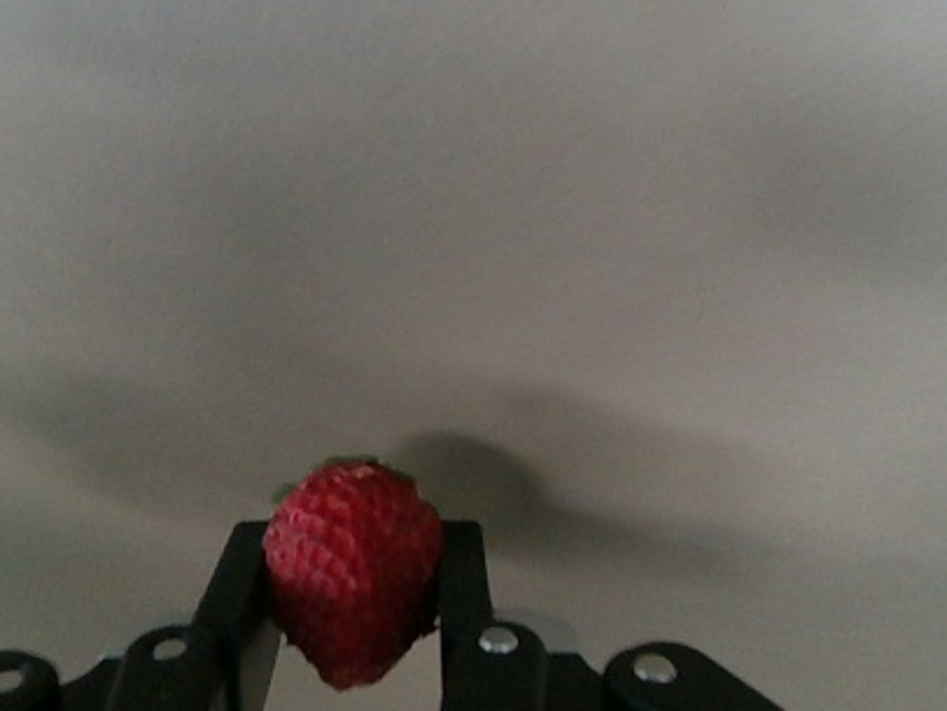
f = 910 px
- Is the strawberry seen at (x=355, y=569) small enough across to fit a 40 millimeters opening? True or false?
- True
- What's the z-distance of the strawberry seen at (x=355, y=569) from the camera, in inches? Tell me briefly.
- In this image, the depth of the strawberry seen at (x=355, y=569) is roughly 5.4 inches.
